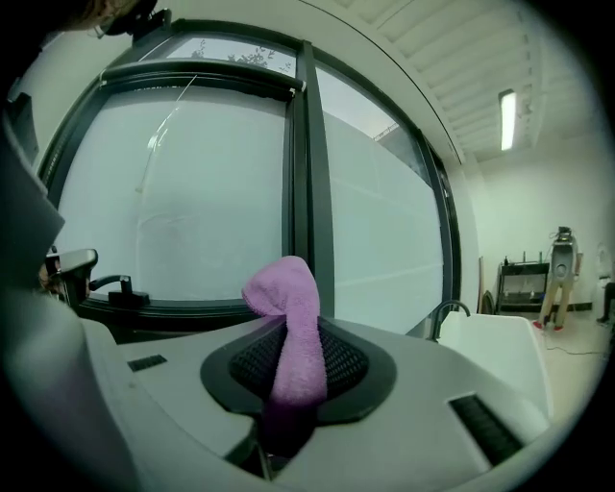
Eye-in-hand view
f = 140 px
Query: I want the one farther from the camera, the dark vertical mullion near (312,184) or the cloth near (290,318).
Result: dark vertical mullion
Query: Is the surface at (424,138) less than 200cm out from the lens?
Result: Yes
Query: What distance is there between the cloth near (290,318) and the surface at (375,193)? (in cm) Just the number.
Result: 62.0
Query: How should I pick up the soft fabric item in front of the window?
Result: Pinch a raised fold and lift gently.
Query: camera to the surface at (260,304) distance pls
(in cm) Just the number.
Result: 10.9
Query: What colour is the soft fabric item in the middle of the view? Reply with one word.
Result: Purple
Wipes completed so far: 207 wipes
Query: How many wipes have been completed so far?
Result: So far, 207 wipes have been completed.
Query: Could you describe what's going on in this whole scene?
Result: A wide, round-edged view shows a pale room with large dark-framed windows covered by frosted or white panels. In the foreground, a soft fabric item is draped over a dark mesh part set in a light grey surface. Off to the right there is a white container, a dark rack or cart, and some equipment standing on the floor beneath a bright ceiling light.
